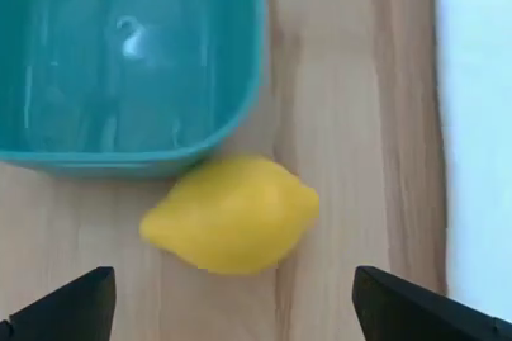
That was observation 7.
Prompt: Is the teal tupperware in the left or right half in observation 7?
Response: left

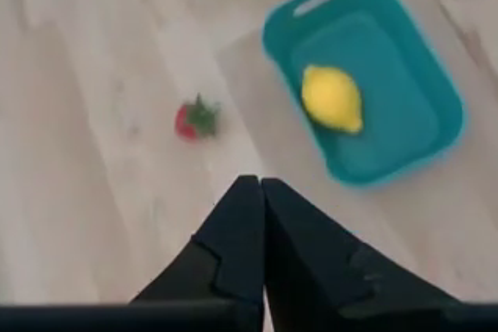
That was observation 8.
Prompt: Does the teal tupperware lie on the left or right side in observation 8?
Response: right

